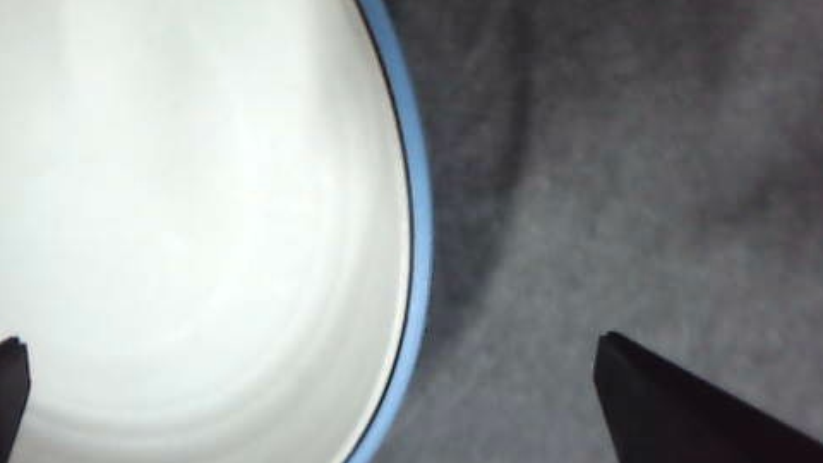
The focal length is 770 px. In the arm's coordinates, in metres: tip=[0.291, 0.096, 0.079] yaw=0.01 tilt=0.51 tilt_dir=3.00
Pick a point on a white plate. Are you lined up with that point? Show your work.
White plate: pixel (59, 143)
Spot straight below the gripper: (389, 292)
Offset right in the image ≈ -0.103 m
Offset up in the image ≈ 0.011 m
Image right, in the arm's axes = (cos(yaw), sin(yaw)) = (cos(0.01), sin(0.01)) = (1.000, 0.010)
Image up, in the arm's axes = (-sin(yaw), cos(yaw)) = (-0.010, 1.000)
Move = offset right × image right + offset up × image up = -0.103 × (1.000, 0.010) + 0.011 × (-0.010, 1.000) = (-0.103, 0.010) m
Goal = tip + move = (0.291, 0.096) + (-0.103, 0.010) = (0.188, 0.106) m
Distance to move = √((-0.103)² + 0.010²) = 0.103 m
Lined up (within 0.02 m)? 0.103 ≥ 0.02, so no
